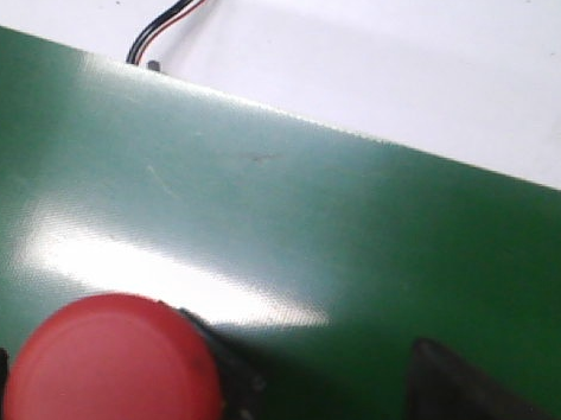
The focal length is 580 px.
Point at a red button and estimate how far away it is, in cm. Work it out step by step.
Location: (113, 403)
Opposite edges: (4, 411), (221, 411)
Span in the image = 221 − 4 = 217 px
True span ≈ 3.4 cm
Depth = focal length × true span / span in the image = 580 × 3.4 / 217 = 9.1 cm
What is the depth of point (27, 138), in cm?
19.3
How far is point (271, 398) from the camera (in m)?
0.165
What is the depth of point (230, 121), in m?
0.183
